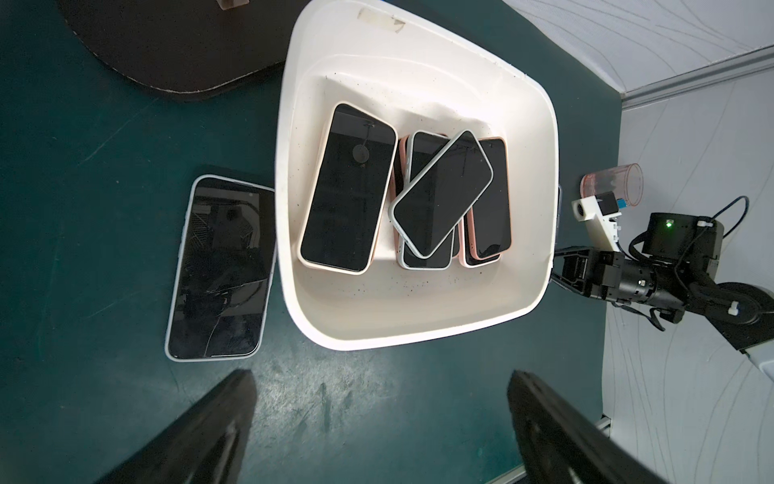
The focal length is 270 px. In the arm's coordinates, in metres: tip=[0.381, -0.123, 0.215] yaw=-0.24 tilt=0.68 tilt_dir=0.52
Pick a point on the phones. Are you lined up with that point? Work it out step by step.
Phones: at (348, 188)
Going straight down, the gripper lands at: (298, 303)
Offset right in the picture ≈ 0.056 m
Offset up in the picture ≈ 0.088 m
Picture right, in the arm's axes = (cos(yaw), sin(yaw)) = (cos(-0.24), sin(-0.24)) = (0.971, -0.238)
Picture up, in the arm's axes = (-sin(yaw), cos(yaw)) = (0.238, 0.971)
Move = offset right × picture right + offset up × picture up = 0.056 × (0.971, -0.238) + 0.088 × (0.238, 0.971) = (0.075, 0.072) m
Target = tip + move = (0.381, -0.123) + (0.075, 0.072) = (0.456, -0.051) m
Distance to move = √(0.075² + 0.072²) = 0.104 m
Lined up (within 0.02 m)? 0.104 ≥ 0.02, so no
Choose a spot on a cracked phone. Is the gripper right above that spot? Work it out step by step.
Cracked phone: at (222, 268)
Going straight down, the gripper lands at: (298, 303)
Offset right in the picture ≈ -0.049 m
Offset up in the picture ≈ 0.019 m
Picture right, in the arm's axes = (cos(yaw), sin(yaw)) = (cos(-0.24), sin(-0.24)) = (0.971, -0.238)
Picture up, in the arm's axes = (-sin(yaw), cos(yaw)) = (0.238, 0.971)
Move = offset right × picture right + offset up × picture up = -0.049 × (0.971, -0.238) + 0.019 × (0.238, 0.971) = (-0.043, 0.030) m
Target = tip + move = (0.381, -0.123) + (-0.043, 0.030) = (0.338, -0.093) m
Distance to move = √((-0.043)² + 0.030²) = 0.052 m
Lined up (within 0.02 m)? 0.052 ≥ 0.02, so no
